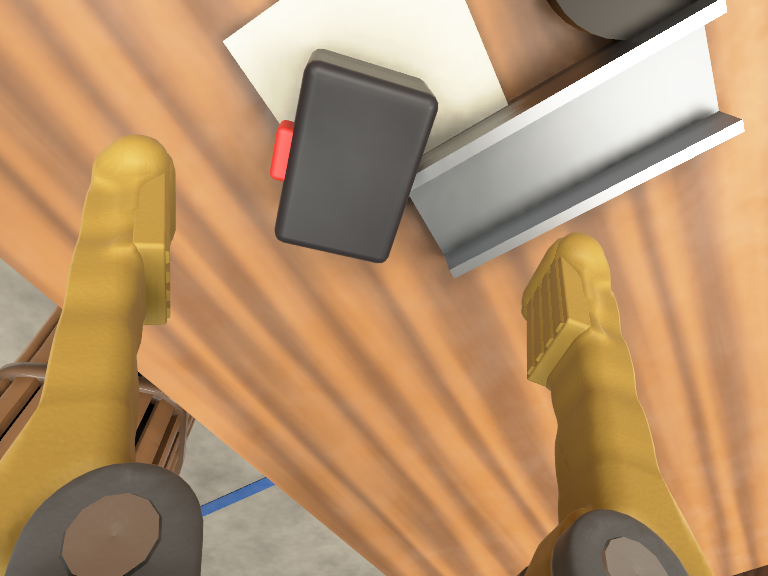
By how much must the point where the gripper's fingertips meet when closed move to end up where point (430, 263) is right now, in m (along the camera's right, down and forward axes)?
(0.035, 0.000, 0.180)

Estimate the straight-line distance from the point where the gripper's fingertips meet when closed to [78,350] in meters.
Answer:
0.080

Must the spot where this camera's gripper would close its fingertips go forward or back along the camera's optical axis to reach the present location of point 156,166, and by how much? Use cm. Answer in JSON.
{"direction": "back", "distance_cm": 2.7}

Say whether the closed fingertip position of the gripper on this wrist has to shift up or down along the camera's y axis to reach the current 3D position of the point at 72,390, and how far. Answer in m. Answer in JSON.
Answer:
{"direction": "down", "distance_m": 0.030}

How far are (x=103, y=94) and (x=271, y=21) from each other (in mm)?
97

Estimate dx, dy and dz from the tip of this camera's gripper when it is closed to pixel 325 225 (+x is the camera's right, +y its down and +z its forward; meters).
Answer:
(-0.025, -0.015, 0.106)

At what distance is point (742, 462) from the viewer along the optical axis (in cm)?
45.6

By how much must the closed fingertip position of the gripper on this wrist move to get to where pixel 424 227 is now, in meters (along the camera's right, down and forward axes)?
(0.030, -0.022, 0.166)

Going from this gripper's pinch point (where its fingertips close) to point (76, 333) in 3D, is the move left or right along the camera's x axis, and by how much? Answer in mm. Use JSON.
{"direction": "left", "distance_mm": 42}

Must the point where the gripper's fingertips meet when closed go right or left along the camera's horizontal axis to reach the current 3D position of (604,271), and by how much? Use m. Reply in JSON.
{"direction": "right", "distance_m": 0.063}

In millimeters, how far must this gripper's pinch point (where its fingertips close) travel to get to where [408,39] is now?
149

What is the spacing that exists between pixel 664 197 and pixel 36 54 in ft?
1.172

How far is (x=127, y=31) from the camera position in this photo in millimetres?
233

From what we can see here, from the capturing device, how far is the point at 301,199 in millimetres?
233

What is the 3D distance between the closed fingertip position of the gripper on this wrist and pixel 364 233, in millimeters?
111

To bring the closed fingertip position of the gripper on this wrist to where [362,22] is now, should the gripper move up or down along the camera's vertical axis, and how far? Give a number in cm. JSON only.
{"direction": "up", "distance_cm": 11.2}

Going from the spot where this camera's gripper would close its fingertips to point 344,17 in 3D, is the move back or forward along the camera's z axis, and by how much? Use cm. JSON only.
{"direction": "forward", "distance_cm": 9.6}

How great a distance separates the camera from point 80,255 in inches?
3.33

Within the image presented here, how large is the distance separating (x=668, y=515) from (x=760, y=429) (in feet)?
1.547

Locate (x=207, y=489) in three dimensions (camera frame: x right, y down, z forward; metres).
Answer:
(-0.612, 0.699, 1.661)
